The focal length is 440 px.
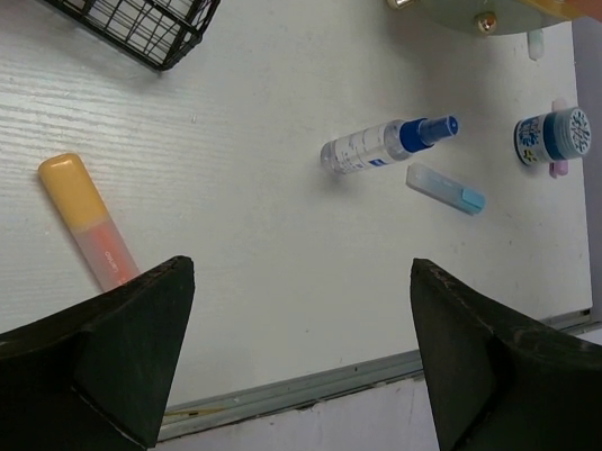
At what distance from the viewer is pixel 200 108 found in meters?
0.329

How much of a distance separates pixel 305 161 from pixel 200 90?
104 mm

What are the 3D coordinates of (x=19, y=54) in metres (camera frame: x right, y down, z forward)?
(-0.168, -0.102, 0.265)

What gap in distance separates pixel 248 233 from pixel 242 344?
8.5 centimetres

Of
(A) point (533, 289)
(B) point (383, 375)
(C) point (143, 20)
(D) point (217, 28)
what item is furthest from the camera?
(A) point (533, 289)

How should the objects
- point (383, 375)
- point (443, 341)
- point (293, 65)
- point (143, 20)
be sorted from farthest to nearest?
point (383, 375)
point (293, 65)
point (143, 20)
point (443, 341)

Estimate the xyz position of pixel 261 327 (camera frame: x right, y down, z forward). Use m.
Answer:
(-0.031, 0.080, 0.349)

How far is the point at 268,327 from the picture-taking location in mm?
352

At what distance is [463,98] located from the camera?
0.515 metres

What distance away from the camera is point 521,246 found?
0.571 metres

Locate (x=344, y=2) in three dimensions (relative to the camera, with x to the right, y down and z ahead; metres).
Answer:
(0.042, -0.213, 0.416)

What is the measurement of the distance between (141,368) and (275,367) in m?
0.257

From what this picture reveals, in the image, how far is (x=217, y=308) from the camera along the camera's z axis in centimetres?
32.9

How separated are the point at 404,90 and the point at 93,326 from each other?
1.407 ft

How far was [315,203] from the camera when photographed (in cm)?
38.4

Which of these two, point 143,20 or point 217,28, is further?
point 217,28

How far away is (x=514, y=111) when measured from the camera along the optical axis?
0.580 meters

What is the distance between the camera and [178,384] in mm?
310

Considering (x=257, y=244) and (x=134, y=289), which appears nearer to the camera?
(x=134, y=289)

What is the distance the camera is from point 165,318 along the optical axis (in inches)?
4.97

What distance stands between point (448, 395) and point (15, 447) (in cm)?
8.6

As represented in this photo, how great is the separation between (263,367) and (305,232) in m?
0.114

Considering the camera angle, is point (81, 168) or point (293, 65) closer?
point (81, 168)
